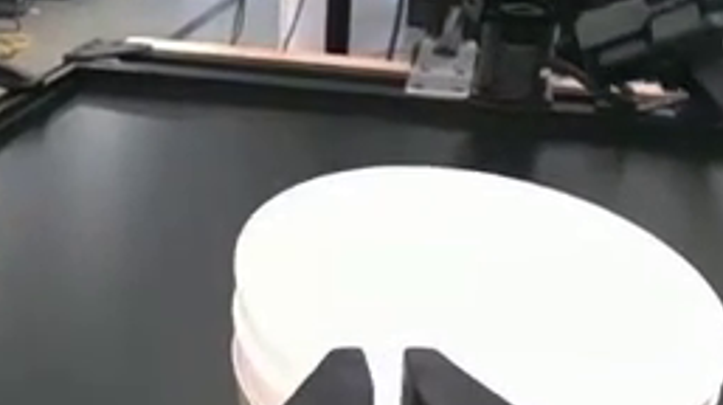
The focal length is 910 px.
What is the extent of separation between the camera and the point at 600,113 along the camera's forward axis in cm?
72.6

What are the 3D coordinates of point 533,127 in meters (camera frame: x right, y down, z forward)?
(0.133, -0.058, 0.727)

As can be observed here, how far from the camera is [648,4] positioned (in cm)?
43.9

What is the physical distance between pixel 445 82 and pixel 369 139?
0.389 ft

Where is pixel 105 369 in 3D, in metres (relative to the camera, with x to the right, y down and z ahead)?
(-0.114, 0.074, 0.395)

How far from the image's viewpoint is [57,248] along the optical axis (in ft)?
1.63

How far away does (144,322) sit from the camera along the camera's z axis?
43.1 centimetres

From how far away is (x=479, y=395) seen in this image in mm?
91

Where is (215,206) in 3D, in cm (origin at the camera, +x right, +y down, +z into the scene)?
(-9.1, 0.3, 55.9)

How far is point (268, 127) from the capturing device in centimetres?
69.5

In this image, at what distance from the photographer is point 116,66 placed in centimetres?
77.3

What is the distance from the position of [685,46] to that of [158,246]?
0.946 ft

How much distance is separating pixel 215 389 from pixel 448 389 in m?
0.31

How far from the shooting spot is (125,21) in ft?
13.79

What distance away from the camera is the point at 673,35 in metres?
0.41

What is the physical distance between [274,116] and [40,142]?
17.9 centimetres
